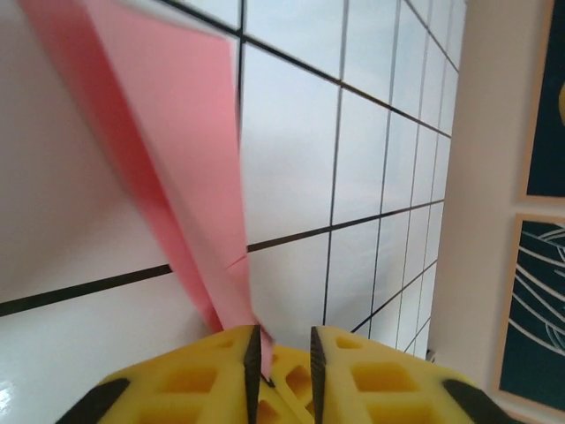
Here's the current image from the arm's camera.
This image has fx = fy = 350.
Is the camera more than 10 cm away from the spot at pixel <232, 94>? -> yes
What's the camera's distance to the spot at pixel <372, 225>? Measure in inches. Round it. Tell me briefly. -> The spot at pixel <372, 225> sits 13 in from the camera.
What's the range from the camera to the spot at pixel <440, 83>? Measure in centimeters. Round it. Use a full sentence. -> Relative to the camera, the spot at pixel <440, 83> sits at a depth of 46 cm.
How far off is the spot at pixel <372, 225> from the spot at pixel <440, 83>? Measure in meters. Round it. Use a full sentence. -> The straight-line distance between the spot at pixel <440, 83> and the spot at pixel <372, 225> is 0.27 m.
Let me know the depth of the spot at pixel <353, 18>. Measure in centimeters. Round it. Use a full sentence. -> The distance from the camera to the spot at pixel <353, 18> is 24 cm.
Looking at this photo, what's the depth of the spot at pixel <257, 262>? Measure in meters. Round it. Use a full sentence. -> The distance from the camera to the spot at pixel <257, 262> is 0.19 m.
